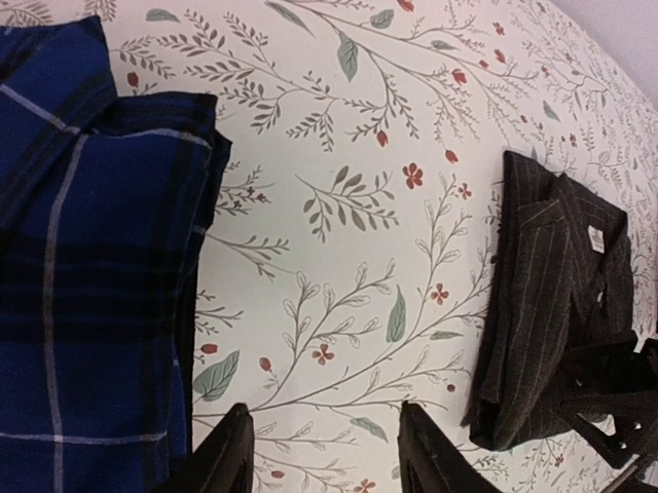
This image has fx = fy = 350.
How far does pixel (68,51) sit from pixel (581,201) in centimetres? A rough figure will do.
~37 cm
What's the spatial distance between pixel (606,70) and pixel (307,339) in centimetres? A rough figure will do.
~58 cm
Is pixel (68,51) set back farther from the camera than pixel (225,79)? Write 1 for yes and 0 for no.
0
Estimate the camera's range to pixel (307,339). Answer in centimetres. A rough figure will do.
~19 cm
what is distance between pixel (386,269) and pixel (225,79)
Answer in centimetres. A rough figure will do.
~15 cm
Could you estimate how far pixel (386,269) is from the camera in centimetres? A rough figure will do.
~21 cm
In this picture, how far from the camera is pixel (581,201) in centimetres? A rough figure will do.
~25 cm
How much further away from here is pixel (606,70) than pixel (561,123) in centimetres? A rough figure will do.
~8 cm
